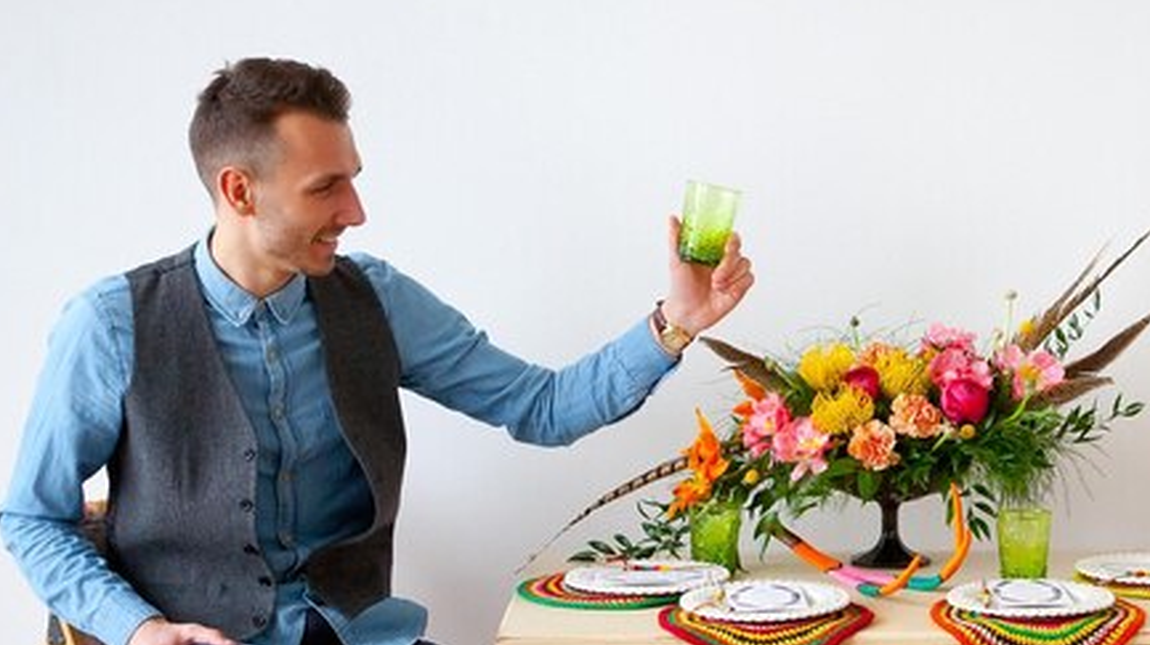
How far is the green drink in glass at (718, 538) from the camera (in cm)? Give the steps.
Endpoints: (730, 502), (730, 574)
Physical span ≈ 10.4 cm
Span in the image = 574 - 502 = 72 px
Focal length ≈ 1860 px
Distance from the camera = focal length × physical span / span in the image = 1860 × 10.4 / 72 = 268.7 cm
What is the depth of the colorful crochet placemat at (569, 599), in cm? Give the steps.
Endpoints: (524, 581), (670, 605)
Physical span ≈ 20.1 cm
Span in the image = √((670 - 524)² + (605 - 581)²) = 148 px
Distance from the camera = focal length × physical span / span in the image = 1860 × 20.1 / 148 = 252.6 cm
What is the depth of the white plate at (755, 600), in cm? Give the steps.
Endpoints: (679, 600), (852, 600)
Physical span ≈ 22.9 cm
Span in the image = 852 - 679 = 173 px
Distance from the camera = focal length × physical span / span in the image = 1860 × 22.9 / 173 = 246.2 cm
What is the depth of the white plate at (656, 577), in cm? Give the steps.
Endpoints: (562, 579), (727, 579)
Physical span ≈ 23.2 cm
Span in the image = 727 - 562 = 165 px
Distance from the camera = focal length × physical span / span in the image = 1860 × 23.2 / 165 = 261.5 cm
